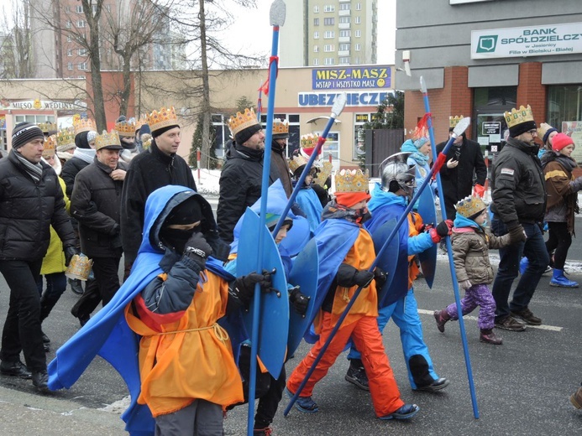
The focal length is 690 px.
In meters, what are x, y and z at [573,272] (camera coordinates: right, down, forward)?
(3.62, 0.70, 8.80)

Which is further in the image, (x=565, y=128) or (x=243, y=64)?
(x=243, y=64)

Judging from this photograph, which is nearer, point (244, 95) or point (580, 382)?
point (580, 382)

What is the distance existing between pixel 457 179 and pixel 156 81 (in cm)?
2663

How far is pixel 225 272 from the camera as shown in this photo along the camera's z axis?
10.8 feet

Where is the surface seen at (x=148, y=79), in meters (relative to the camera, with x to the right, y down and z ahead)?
(-7.19, -7.00, 34.53)

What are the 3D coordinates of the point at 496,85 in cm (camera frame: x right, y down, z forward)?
(595, -382, 1981)

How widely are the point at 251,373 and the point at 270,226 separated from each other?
87cm

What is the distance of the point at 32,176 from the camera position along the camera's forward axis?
16.5 feet

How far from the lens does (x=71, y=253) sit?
552 cm

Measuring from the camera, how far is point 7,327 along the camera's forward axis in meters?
5.18

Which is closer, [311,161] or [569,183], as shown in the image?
[311,161]

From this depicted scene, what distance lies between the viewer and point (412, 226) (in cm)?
492

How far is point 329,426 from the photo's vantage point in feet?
14.2

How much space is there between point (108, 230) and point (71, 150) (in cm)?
336

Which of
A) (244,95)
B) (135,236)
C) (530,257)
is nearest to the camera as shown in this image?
(135,236)

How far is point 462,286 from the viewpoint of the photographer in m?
5.88

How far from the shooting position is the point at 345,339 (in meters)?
4.36

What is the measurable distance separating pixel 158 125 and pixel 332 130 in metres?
30.5

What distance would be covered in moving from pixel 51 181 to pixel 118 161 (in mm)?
1592

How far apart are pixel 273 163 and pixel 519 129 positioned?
2.35 metres

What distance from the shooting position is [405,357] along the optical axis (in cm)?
480

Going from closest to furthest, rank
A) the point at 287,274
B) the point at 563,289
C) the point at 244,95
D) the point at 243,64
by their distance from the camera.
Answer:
the point at 287,274 → the point at 563,289 → the point at 243,64 → the point at 244,95
